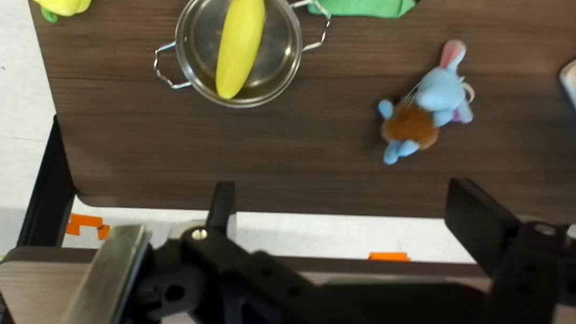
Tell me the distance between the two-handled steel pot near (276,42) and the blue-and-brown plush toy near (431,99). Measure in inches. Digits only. 5
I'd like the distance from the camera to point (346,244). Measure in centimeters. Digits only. 138
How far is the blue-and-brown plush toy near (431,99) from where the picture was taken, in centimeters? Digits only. 32
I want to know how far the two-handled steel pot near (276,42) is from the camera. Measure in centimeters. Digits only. 32
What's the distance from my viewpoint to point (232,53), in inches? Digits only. 12
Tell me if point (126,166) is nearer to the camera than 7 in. No.
